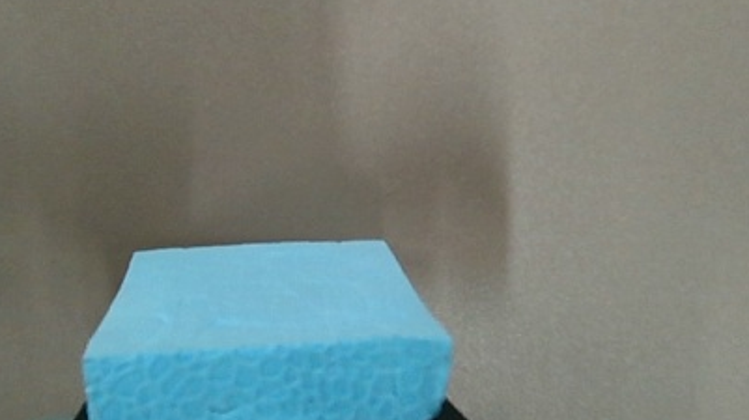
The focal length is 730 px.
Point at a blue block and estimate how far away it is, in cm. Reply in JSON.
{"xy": [264, 379], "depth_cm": 11.7}
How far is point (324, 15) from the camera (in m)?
0.168
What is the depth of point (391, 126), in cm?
17.1
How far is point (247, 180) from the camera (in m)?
0.172
